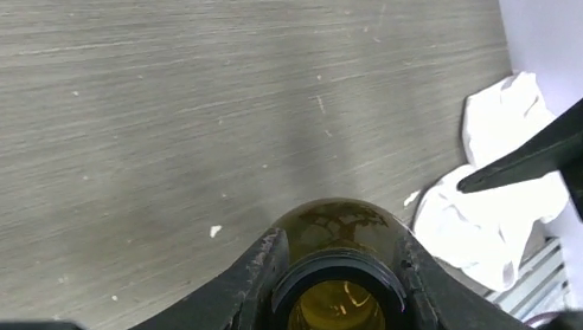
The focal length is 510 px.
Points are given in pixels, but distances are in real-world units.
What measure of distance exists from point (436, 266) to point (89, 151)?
10.97 inches

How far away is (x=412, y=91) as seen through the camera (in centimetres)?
55.2

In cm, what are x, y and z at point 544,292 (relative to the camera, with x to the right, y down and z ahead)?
(36.5, 18.5, 69.8)

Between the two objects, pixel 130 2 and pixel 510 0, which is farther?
pixel 510 0

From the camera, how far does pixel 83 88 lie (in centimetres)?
33.9

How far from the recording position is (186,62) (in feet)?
1.265

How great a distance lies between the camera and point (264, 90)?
42.7 centimetres

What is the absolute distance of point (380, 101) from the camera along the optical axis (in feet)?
1.694

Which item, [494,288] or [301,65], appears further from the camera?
[494,288]

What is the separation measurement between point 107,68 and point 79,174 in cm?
7.2

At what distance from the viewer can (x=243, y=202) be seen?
0.403 meters

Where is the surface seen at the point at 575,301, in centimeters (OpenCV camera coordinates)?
(43.8, 21.0, 74.0)

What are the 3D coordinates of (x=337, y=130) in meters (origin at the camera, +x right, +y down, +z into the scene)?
(0.043, -0.032, 0.474)

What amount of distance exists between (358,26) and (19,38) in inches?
11.80

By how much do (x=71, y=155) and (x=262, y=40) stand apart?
178 mm

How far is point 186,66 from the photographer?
0.385 metres

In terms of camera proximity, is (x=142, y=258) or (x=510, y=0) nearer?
(x=142, y=258)

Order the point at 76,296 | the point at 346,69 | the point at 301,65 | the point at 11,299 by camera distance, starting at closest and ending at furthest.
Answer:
the point at 11,299 → the point at 76,296 → the point at 301,65 → the point at 346,69

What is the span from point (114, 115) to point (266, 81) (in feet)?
0.425

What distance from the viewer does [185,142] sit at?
37.8 centimetres

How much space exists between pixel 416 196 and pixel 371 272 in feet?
1.487

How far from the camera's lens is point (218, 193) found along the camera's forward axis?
1.280 ft

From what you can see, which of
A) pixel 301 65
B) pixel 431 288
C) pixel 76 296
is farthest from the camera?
pixel 301 65
